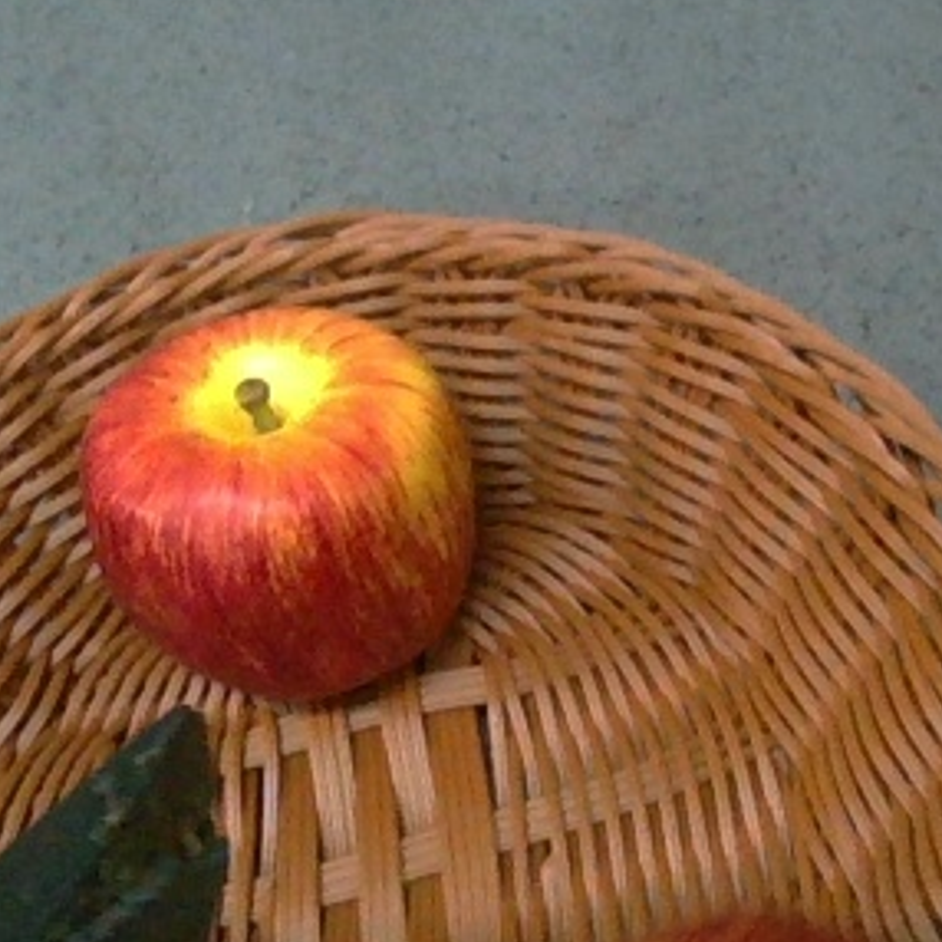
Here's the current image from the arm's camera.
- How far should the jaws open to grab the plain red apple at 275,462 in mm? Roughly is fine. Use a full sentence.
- To fit around the plain red apple at 275,462, the fingers should spread 67 mm.
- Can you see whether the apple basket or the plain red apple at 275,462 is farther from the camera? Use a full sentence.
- As for the apple basket and the plain red apple at 275,462, the farther away is the apple basket.
